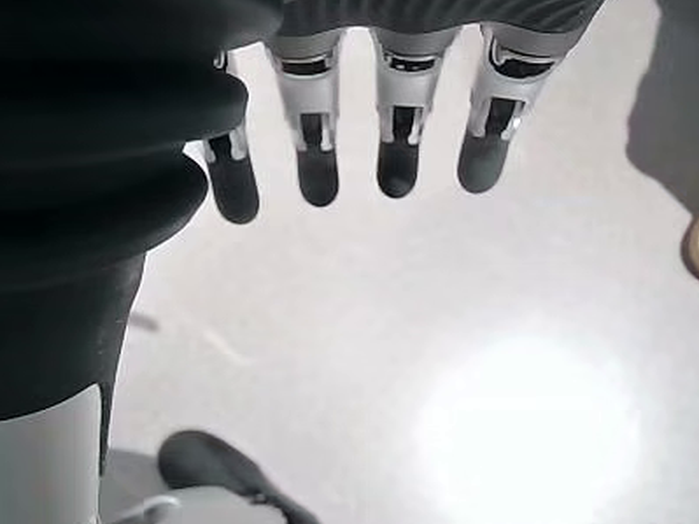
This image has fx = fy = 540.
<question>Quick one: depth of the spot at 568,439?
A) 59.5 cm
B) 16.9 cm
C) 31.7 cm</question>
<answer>A) 59.5 cm</answer>
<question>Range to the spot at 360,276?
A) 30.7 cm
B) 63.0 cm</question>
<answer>B) 63.0 cm</answer>
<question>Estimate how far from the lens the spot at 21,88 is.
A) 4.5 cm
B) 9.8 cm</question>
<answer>A) 4.5 cm</answer>
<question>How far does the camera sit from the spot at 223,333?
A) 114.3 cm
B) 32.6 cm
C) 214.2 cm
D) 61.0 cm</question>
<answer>D) 61.0 cm</answer>
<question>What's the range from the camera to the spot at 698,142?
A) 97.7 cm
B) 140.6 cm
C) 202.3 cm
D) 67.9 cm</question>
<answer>D) 67.9 cm</answer>
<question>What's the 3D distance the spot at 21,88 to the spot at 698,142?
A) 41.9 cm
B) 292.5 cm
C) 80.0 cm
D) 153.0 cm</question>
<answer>C) 80.0 cm</answer>
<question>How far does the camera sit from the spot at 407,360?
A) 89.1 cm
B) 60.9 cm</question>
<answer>B) 60.9 cm</answer>
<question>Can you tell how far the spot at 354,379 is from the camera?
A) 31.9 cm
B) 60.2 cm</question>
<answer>B) 60.2 cm</answer>
